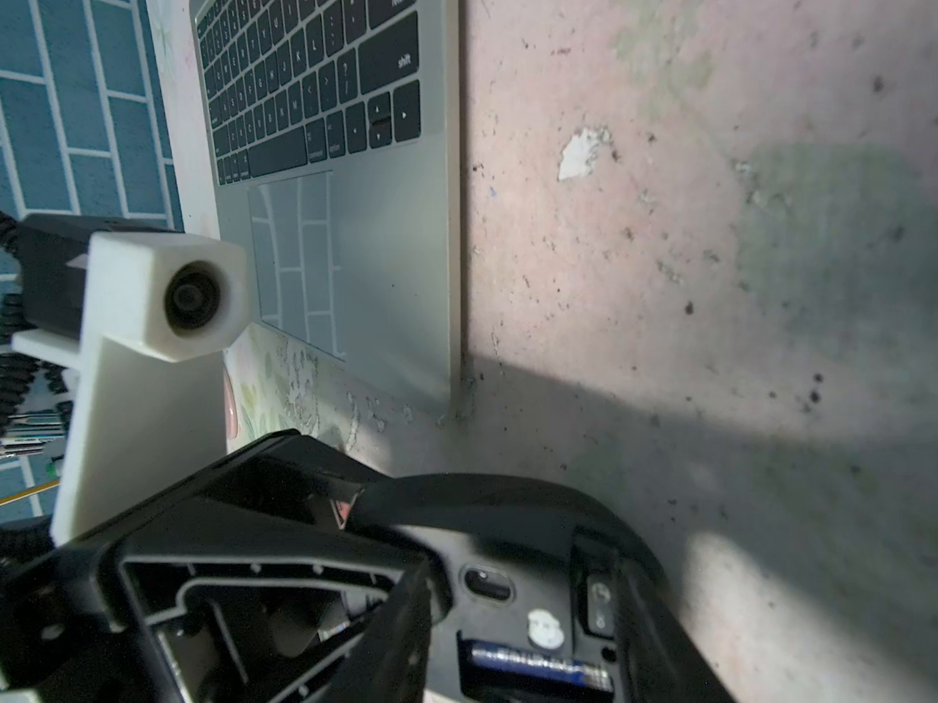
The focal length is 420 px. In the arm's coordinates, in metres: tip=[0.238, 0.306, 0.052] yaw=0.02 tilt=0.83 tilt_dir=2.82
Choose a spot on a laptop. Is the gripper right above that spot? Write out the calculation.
Laptop: at (327, 32)
Where the gripper would land: (524, 573)
Offset right in the picture ≈ -0.138 m
Offset up in the picture ≈ 0.149 m
Picture right, in the arm's axes = (cos(yaw), sin(yaw)) = (cos(0.02), sin(0.02)) = (1.000, 0.020)
Picture up, in the arm's axes = (-sin(yaw), cos(yaw)) = (-0.020, 1.000)
Move = offset right · picture right + offset up · picture up = -0.138 · (1.000, 0.020) + 0.149 · (-0.020, 1.000) = (-0.141, 0.146) m
Goal = tip + move = (0.238, 0.306) + (-0.141, 0.146) = (0.097, 0.452) m
Length of the move = √((-0.141)² + 0.146²) = 0.203 m
Lined up (within 0.02 m)? 0.203 ≥ 0.02, so no
